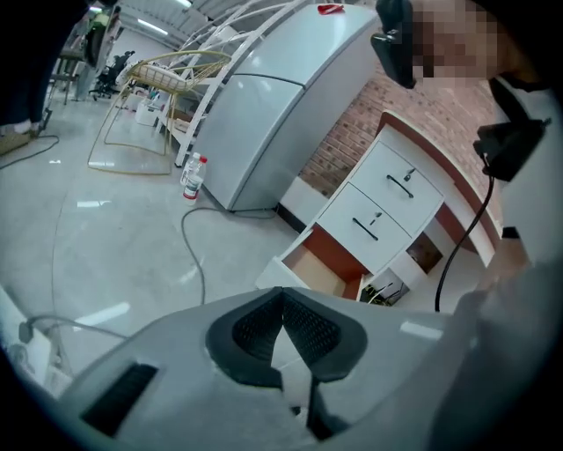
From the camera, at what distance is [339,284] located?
506 mm

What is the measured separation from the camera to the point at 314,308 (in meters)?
0.070

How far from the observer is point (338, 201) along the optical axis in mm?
444

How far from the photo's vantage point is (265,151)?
517 millimetres

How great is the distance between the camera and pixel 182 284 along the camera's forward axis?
28.0cm

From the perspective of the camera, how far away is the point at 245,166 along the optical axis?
51.7 centimetres

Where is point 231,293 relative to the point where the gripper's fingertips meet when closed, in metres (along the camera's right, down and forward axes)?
(-0.156, 0.161, 0.239)

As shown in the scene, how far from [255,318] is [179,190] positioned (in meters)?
0.724

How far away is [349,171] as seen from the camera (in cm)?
87.3

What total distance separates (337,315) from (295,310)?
34 millimetres

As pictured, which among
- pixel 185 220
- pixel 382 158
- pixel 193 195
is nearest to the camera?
pixel 382 158

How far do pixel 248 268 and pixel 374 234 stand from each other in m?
0.461

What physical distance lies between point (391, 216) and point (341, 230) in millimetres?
178

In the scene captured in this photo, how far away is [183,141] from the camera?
2.138 ft

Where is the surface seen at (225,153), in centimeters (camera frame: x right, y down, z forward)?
(-26.5, -31.6, 55.8)

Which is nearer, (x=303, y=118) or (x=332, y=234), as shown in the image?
(x=332, y=234)

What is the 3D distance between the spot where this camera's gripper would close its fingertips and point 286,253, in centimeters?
27.9

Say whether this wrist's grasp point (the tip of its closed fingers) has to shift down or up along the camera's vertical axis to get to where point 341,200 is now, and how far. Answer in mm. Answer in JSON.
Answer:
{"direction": "up", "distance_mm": 125}

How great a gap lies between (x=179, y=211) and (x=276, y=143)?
50.1 cm

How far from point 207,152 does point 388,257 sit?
3.113 feet

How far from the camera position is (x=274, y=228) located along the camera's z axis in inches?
33.98

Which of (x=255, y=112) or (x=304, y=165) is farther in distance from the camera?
(x=304, y=165)

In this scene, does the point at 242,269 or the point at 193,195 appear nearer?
the point at 242,269

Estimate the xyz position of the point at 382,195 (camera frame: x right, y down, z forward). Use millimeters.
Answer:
(330, -82, 375)

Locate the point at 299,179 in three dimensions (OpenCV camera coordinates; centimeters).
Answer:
(13.6, -32.8, 101.1)

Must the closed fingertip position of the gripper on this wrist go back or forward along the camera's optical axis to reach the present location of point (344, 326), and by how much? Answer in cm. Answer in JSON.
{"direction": "back", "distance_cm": 5.9}

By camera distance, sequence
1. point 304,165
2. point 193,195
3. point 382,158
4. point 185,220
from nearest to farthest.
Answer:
point 382,158 < point 185,220 < point 193,195 < point 304,165
